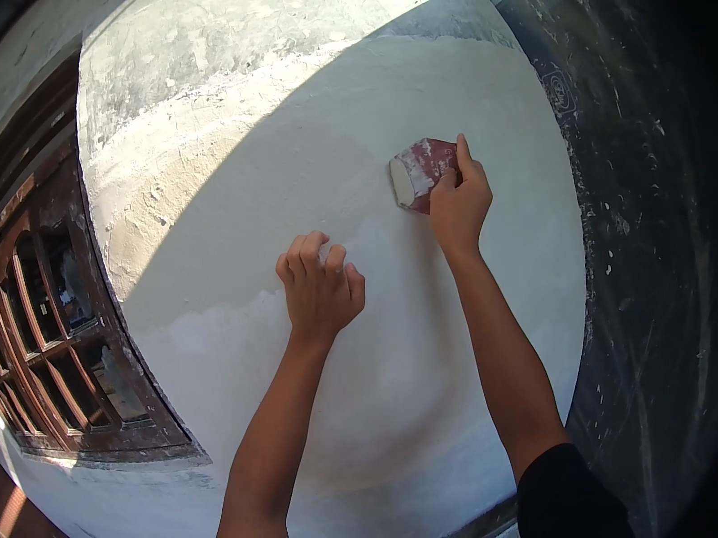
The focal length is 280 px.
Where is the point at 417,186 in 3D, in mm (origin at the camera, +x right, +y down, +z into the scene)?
(78, -109, 347)

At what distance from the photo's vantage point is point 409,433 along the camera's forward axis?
1.410ft

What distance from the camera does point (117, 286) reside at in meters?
0.291

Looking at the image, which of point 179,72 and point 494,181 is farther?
point 494,181

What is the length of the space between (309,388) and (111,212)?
1.225 ft

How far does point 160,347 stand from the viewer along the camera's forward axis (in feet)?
1.045

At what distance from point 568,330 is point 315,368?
0.590m

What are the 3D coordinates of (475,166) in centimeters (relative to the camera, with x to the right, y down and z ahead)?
(13.9, -12.0, 28.9)

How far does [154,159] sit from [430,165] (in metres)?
0.378

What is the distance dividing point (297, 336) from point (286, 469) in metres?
0.161

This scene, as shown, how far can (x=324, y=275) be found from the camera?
0.309 metres

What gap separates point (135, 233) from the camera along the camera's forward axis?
0.290 m

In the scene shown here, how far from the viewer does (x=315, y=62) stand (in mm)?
316

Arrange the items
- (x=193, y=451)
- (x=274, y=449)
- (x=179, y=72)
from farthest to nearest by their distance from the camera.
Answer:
(x=193, y=451) → (x=179, y=72) → (x=274, y=449)

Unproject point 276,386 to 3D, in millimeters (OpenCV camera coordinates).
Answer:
(-90, 132, 279)

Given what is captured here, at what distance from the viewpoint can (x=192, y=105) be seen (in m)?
0.286

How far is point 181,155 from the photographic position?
0.294 metres

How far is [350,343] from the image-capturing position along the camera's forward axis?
389 millimetres

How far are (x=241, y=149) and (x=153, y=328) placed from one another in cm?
28.7

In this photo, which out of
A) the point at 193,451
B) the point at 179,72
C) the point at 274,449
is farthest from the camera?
the point at 193,451

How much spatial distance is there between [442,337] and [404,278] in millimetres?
122

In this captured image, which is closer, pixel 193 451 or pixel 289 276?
pixel 289 276

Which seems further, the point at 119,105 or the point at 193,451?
the point at 193,451
